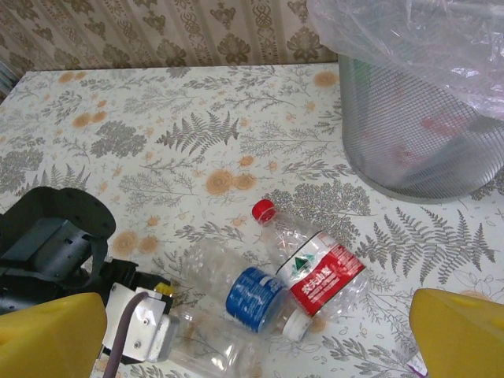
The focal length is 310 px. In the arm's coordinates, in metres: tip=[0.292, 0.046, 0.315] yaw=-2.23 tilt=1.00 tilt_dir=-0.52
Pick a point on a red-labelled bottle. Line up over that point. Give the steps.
Red-labelled bottle: pixel (322, 272)
Going straight down, the gripper lands at: (312, 356)
Gap right in the image ≈ 0.023 m
Gap up in the image ≈ 0.083 m
Image right, in the arm's axes = (cos(yaw), sin(yaw)) = (cos(-2.23), sin(-2.23)) = (-0.612, -0.790)
Image up, in the arm's axes = (-sin(yaw), cos(yaw)) = (0.790, -0.612)
Move = gap right × image right + gap up × image up = 0.023 × (-0.612, -0.790) + 0.083 × (0.790, -0.612) = (0.051, -0.069) m
New position = tip + move = (0.292, 0.046) + (0.051, -0.069) = (0.343, -0.023) m
Length of the move = √(0.051² + (-0.069)²) = 0.086 m
Lined up before the move (within 0.02 m)? 0.086 ≥ 0.02, so no
